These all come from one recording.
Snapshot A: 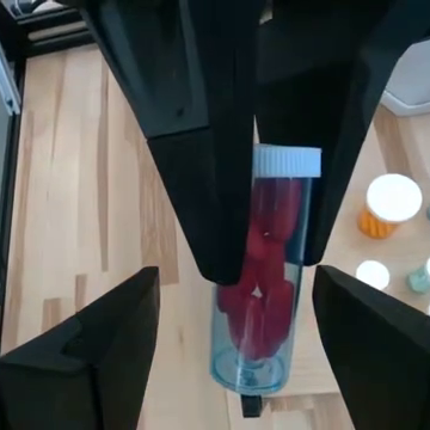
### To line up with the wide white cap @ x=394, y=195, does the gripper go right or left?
right

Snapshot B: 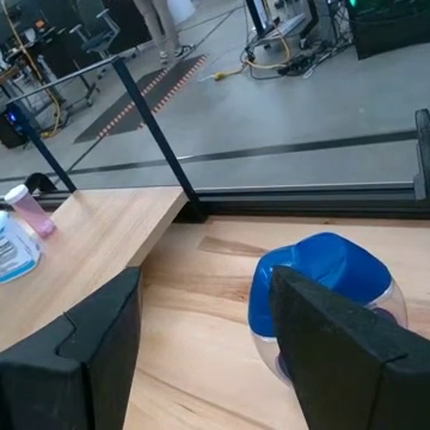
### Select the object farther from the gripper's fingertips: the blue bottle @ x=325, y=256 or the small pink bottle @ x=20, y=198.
the small pink bottle

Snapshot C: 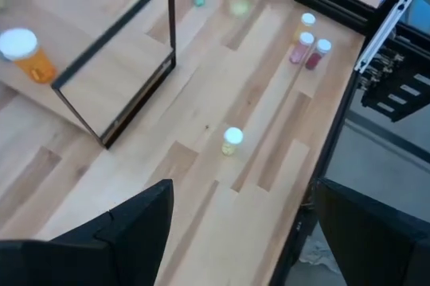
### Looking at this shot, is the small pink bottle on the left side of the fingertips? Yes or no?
no

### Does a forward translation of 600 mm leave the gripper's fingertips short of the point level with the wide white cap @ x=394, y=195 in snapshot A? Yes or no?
no

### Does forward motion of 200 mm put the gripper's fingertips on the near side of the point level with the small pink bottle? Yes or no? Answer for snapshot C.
yes

